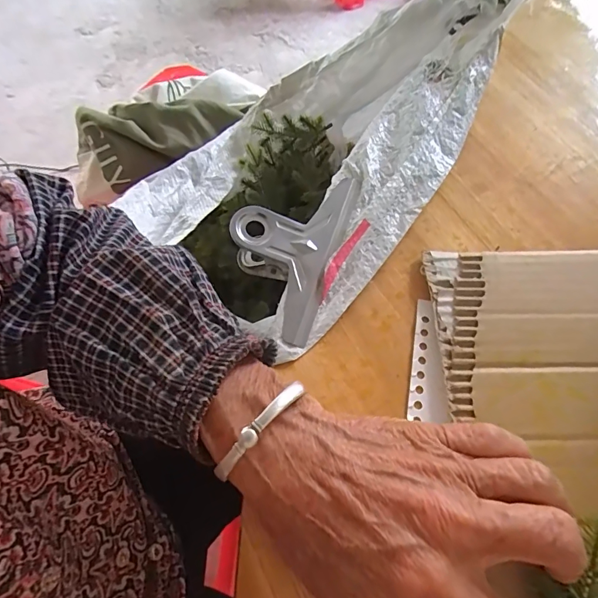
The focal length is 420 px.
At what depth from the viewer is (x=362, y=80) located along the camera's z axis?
44.9cm

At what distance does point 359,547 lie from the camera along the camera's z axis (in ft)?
0.523

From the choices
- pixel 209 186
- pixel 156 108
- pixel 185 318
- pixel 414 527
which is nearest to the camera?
pixel 414 527

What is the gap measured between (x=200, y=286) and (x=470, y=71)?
0.260m

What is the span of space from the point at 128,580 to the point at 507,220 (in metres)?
0.376

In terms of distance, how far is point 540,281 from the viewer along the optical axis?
254mm

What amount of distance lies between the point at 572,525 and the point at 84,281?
0.796ft

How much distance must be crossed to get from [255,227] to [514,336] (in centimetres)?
16.9

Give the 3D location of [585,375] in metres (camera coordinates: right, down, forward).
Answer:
(0.156, 0.041, 0.230)

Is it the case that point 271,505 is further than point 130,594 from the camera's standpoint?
No

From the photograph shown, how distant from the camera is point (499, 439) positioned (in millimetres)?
182

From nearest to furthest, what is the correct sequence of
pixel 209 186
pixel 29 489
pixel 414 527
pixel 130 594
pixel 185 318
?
pixel 414 527
pixel 185 318
pixel 29 489
pixel 130 594
pixel 209 186

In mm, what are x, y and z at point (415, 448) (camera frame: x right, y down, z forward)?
(51, 65, 184)

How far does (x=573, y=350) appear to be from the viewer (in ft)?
0.773

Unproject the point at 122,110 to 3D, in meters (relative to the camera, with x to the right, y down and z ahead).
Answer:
(-0.253, -0.270, 0.601)

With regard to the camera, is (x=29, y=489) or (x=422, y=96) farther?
(x=422, y=96)

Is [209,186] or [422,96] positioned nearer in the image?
[422,96]

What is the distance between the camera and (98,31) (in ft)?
4.727

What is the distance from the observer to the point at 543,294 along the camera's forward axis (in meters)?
0.251

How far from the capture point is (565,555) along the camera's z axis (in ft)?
0.508

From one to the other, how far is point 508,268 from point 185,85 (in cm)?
59.5

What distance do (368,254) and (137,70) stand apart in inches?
59.91

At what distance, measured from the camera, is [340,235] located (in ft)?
0.916
